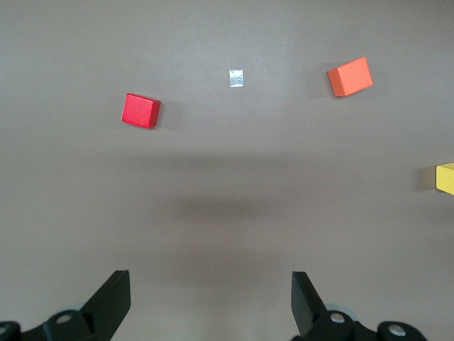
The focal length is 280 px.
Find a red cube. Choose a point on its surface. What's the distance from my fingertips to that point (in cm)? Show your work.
Where the fingertips would meet: at (211, 277), depth ≈ 16.4 cm
Red cube: at (140, 109), depth ≈ 46.8 cm
Ahead = object depth − fingertip depth = 46.8 − 16.4 = 30.4 cm
Right of the fingertips ≈ -14.1 cm
Down from the fingertips ≈ -17.1 cm
Total distance = √(ahead² + right² + down²) = √(30.4² + (-14.1)² + (-17.1)²) = 37.6 cm
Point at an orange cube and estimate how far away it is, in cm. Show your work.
Pixel: (350, 76)
Edge pixels: (345, 64), (356, 92)
Apparent size = √((356 − 345)² + (92 − 64)²) = 30 px
Physical size ≈ 5.0 cm
Distance from the camera = focal length × physical size ÷ apparent size = 280 × 5.0 ÷ 30 = 46.7 cm
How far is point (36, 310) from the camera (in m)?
0.613
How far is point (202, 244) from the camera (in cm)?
58.0
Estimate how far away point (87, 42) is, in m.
0.482
